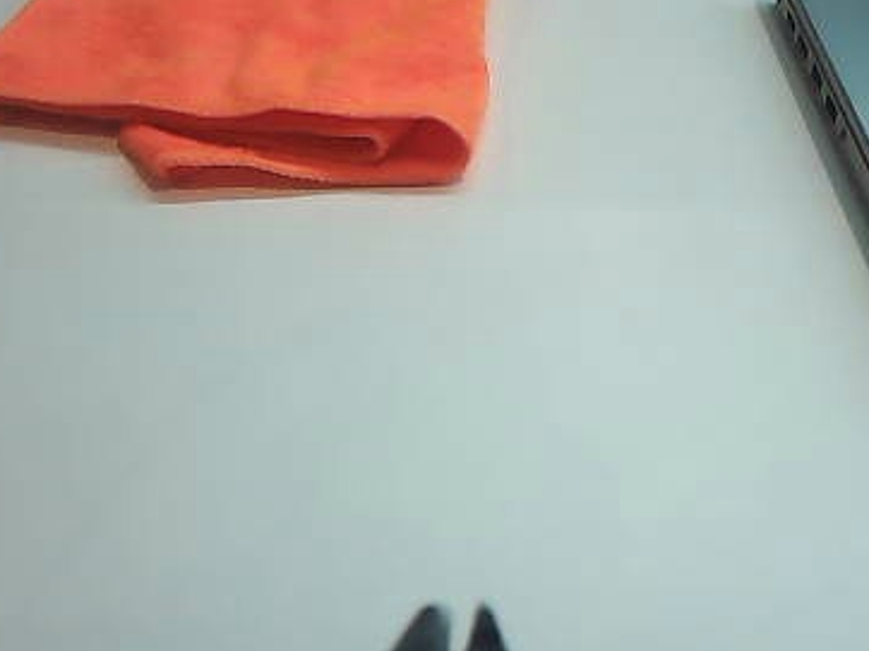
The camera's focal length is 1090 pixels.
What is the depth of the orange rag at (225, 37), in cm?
37.6
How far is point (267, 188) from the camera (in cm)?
33.7
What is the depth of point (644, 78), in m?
0.404
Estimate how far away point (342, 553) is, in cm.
23.7
